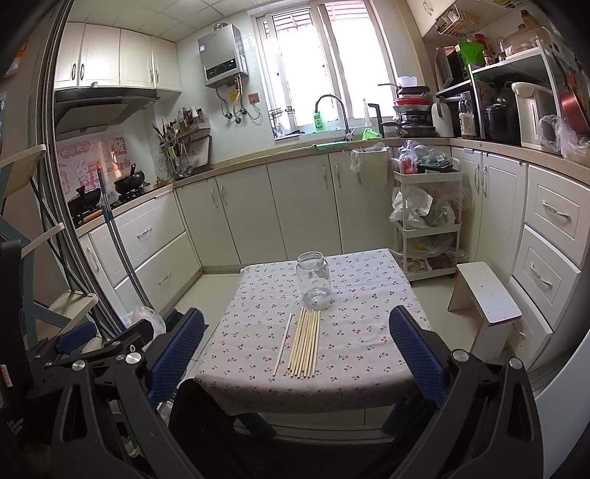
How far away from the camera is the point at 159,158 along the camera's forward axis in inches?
69.68

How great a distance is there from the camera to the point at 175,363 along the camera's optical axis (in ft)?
0.28

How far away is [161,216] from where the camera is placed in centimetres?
135.3

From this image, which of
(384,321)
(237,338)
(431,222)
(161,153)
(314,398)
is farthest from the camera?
(161,153)

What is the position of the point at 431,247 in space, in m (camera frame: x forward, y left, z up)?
(1.112, -0.753, -0.001)

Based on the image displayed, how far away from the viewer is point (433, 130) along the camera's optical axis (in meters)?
1.03

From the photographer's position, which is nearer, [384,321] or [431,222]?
[384,321]

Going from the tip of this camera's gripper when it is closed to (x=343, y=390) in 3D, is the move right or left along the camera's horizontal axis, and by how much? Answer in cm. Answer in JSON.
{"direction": "right", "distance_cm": 8.1}

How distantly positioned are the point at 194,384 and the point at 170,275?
3.923 feet

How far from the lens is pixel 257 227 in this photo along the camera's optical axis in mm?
1505

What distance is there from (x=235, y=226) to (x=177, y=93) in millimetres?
1532

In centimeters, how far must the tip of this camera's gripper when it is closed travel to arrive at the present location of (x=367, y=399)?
34.1

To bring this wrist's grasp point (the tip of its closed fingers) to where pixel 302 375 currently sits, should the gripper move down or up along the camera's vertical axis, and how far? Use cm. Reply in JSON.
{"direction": "down", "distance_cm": 20.9}

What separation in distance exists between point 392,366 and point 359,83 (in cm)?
197.5

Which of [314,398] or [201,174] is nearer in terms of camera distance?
[314,398]

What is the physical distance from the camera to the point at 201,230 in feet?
5.25

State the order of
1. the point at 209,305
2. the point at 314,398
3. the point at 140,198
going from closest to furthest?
the point at 314,398, the point at 140,198, the point at 209,305

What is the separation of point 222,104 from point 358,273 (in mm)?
1826

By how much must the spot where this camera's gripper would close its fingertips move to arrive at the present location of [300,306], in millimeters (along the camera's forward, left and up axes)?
(459, -8, -121)

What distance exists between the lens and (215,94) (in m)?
1.58

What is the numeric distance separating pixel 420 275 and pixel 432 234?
257mm

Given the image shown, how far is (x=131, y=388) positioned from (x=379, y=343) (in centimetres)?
45.2

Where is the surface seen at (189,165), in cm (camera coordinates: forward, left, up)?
(177.7, 96.2, 72.8)

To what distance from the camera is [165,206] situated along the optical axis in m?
1.40

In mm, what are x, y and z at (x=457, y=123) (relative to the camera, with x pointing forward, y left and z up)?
(1033, -1043, 805)

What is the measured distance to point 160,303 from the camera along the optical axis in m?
1.27

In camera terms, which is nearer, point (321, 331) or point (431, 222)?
point (321, 331)
